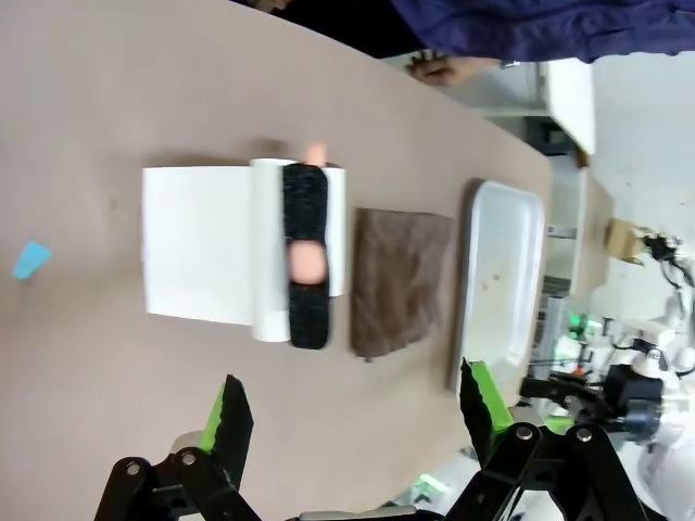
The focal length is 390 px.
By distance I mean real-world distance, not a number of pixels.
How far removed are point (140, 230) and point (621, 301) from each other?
13.374 ft

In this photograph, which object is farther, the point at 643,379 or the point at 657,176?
the point at 657,176

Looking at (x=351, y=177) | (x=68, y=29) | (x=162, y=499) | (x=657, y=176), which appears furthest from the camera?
(x=657, y=176)

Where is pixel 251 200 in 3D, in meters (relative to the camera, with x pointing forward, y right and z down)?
(0.220, -0.060, -0.047)

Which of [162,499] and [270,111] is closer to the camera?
[162,499]

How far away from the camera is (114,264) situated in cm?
23.2

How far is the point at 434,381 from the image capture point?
57.4cm

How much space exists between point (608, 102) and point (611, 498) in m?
4.477

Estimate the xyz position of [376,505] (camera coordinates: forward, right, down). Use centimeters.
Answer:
(52.5, 3.2, 33.8)

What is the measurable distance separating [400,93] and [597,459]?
0.424 m

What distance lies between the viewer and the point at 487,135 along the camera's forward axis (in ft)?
1.910

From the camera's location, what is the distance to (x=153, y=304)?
25.4 centimetres

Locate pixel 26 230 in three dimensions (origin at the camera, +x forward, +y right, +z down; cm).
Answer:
(18.3, -20.5, -3.1)

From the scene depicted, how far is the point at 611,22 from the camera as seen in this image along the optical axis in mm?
262

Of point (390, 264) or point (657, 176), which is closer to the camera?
point (390, 264)

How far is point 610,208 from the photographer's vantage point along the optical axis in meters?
2.447

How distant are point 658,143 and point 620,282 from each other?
1.452 meters

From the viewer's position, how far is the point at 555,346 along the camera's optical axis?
185.2cm

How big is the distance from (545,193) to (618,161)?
3.417 metres

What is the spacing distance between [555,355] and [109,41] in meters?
2.119

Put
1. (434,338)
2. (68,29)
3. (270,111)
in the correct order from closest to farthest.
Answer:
(68,29)
(270,111)
(434,338)

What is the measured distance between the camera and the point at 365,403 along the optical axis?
0.457m

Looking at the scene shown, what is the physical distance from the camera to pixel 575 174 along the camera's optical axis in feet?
11.351
